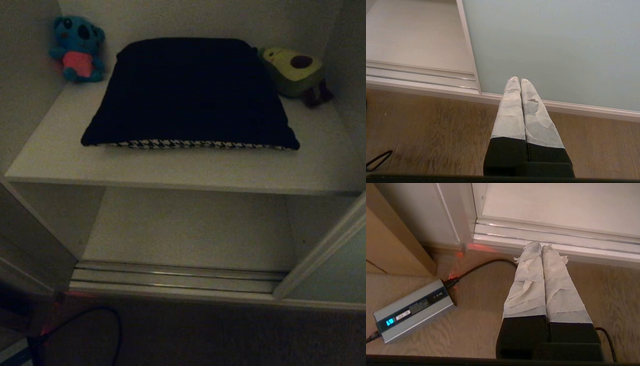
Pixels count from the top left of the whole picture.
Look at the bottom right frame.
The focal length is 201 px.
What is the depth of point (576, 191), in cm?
82.8
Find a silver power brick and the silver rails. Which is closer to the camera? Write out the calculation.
Silver power brick: pixel (412, 309), depth ~ 60.5 cm
Silver rails: pixel (568, 239), depth ~ 74.2 cm
Comparison: 60.5 < 74.2
Answer: silver power brick
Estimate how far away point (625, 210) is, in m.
0.819
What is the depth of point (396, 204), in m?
0.495
